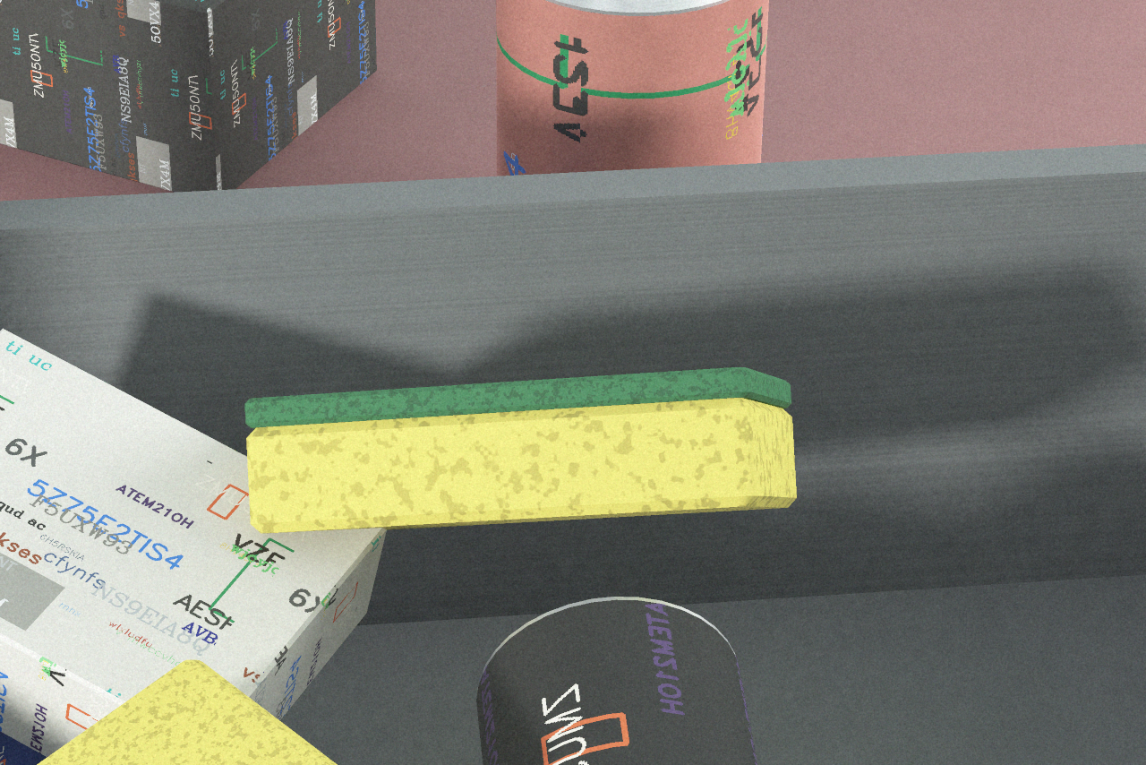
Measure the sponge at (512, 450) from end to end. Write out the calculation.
Real span ≈ 11.7 cm
Opposite edges: (248, 466), (792, 435)
Apparent span = √((792 - 248)² + (466 - 435)²) = 545 px
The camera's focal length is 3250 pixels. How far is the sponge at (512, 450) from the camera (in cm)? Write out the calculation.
Distance from the camera = focal length · real span / apparent span = 3250 · 11.7 / 545 = 69.8 cm
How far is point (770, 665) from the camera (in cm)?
78.3
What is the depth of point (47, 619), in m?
0.638
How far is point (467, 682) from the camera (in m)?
0.776
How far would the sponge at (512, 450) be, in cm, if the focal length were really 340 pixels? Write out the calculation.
Distance from the camera = focal length · real span / apparent span = 340 · 11.7 / 545 = 7.3 cm
